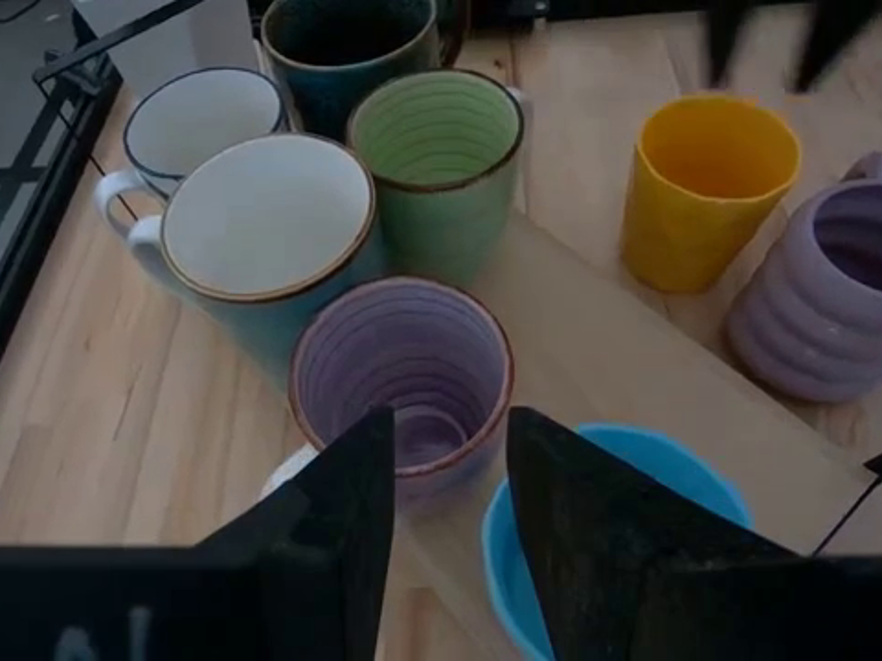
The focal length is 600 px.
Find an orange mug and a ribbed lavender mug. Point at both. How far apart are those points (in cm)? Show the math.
Orange mug: pixel (715, 171), depth ≈ 38.7 cm
Ribbed lavender mug: pixel (870, 221), depth ≈ 31.3 cm
Difference across the image ≈ 6.4 cm
Depth difference = 38.7 - 31.3 = 7.4 cm
Distance = sqrt(difference across the image^2 + depth difference^2) = sqrt(6.4^2 + 7.4^2) = 9.8 cm
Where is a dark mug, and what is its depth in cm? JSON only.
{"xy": [342, 44], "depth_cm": 35.9}
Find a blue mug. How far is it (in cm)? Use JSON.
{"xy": [645, 448], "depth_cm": 20.9}
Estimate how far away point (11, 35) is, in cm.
225.6
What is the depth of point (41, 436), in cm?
38.5
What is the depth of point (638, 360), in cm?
32.7
